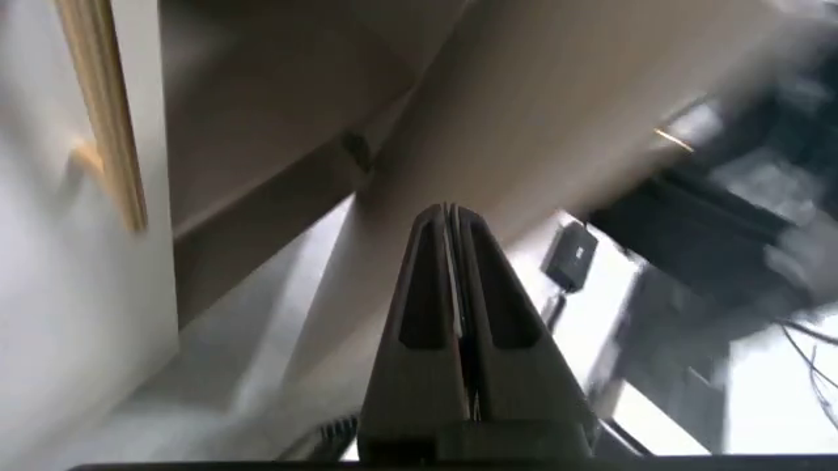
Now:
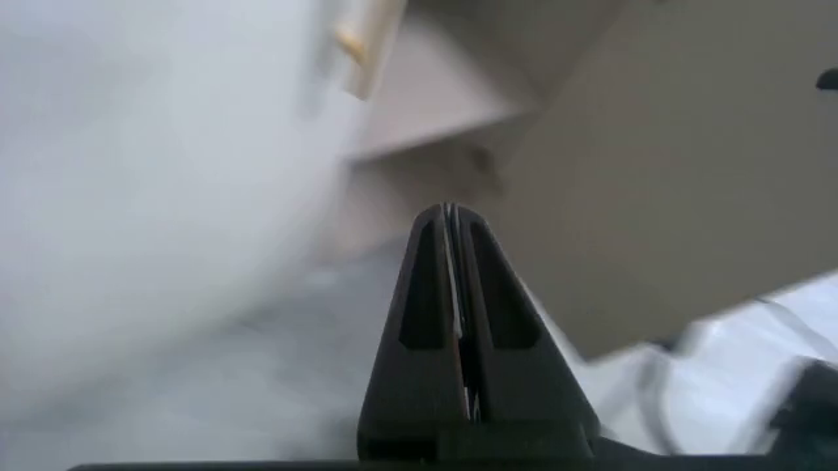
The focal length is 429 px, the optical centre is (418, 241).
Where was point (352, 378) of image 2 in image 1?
[253, 412]
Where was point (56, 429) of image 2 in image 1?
out of view
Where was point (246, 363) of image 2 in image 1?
[115, 441]
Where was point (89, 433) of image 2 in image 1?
out of view
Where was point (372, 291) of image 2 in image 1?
[254, 307]
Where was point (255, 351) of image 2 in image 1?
[124, 423]
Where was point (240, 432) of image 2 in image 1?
out of view
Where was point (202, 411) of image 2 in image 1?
out of view
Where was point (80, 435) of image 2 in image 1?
out of view
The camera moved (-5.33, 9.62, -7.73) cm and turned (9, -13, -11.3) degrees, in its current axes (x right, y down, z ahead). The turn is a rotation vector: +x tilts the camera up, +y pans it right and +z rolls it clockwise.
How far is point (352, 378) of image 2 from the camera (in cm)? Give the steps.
Same point in image 1: (253, 412)
Lens distortion: small
With the camera's turn undone = (253, 412) rotated by (-9, 13, 11.3) degrees = (313, 453)
Parallax in y = 453 − 378 = 75 px
Pixels from centre = 453 − 241 = 212 px
Depth = (focal length × move down − pixels from centre × move ahead) ÷ parallax = (429 × 9.62 − 212 × (-7.73)) ÷ 75 = (4126.98 − (-1638.76)) ÷ 75 = 5765.74 ÷ 75 = 76.9 cm
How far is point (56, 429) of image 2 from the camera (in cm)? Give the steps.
Same point in image 1: out of view, so can't triangulate
Depth by eye ≈ 57.1 cm
